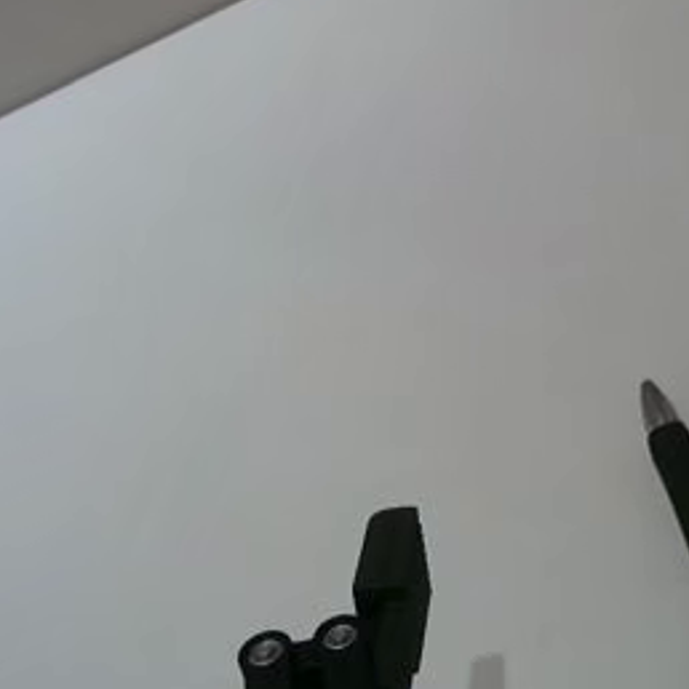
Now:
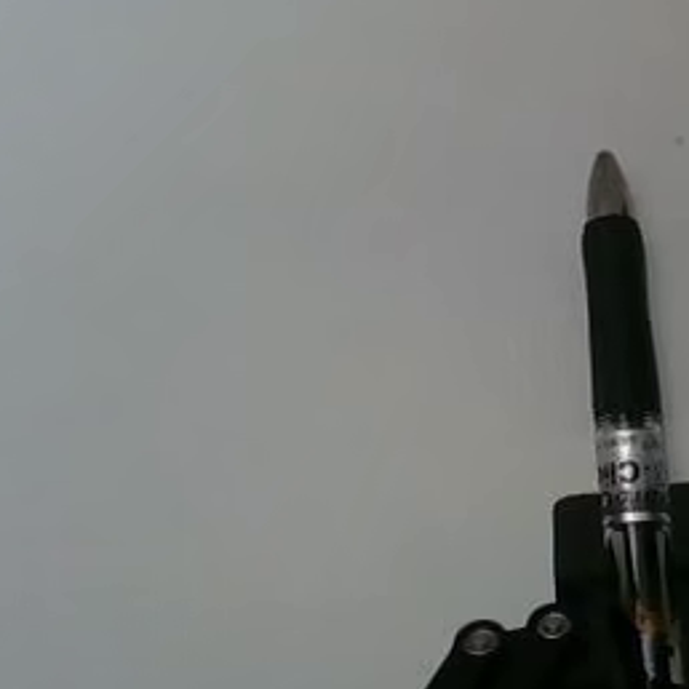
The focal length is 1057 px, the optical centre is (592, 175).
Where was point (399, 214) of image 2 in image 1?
[538, 414]
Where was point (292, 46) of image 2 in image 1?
[457, 285]
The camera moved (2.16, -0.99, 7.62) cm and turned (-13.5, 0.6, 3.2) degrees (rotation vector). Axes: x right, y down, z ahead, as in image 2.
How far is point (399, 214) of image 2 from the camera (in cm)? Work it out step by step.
Match in image 1: (538, 414)
Lens distortion: small
Without the rotation = (538, 414) rotated by (13.5, -0.6, -3.2) degrees = (535, 164)
Shift in x = 535 - 399 = 136 px
Pixels from centre = 535 - 592 = -57 px
Depth = (focal length · move right - pixels from centre · move ahead) / shift = (1057 · 2.16 - (-57) · 7.62) / 136 = (2283.12 - (-434.34)) / 136 = 2717.46 / 136 = 20.0 cm
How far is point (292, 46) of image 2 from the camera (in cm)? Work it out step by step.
Match in image 1: (457, 285)
Lens distortion: small
Without the rotation = (457, 285) rotated by (13.5, -0.6, -3.2) degrees = (445, 43)
Shift in x = 445 - 292 = 153 px
Pixels from centre = 445 - 592 = -147 px
Depth = (focal length · move right - pixels from centre · move ahead) / shift = (1057 · 2.16 - (-147) · 7.62) / 153 = (2283.12 - (-1120.14)) / 153 = 3403.26 / 153 = 22.2 cm
